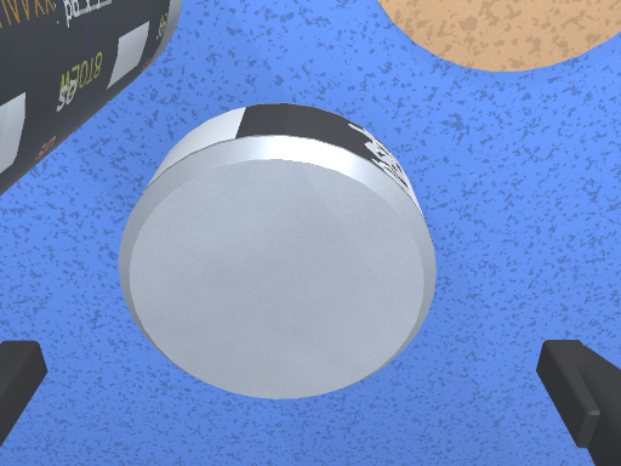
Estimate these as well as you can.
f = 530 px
Q1. Does the spot at pixel column 471, row 465 lie on the left-hand or right-hand side of the gripper?
A1. right

Q2. The can seen at column 278, row 254: nearer than 50 mm to the end effector's fingertips? (Y/N)
A2. Y

Q3. Pick whichever of the spot at pixel column 461, row 294 and the spot at pixel column 614, row 5 is closer to the fingertips.
A3. spot at pixel column 461, row 294

Q4. Tool tip moves 46 mm along its heading. Still short of the spot at pixel column 471, row 465 afterwards? (Y/N)
A4. Y

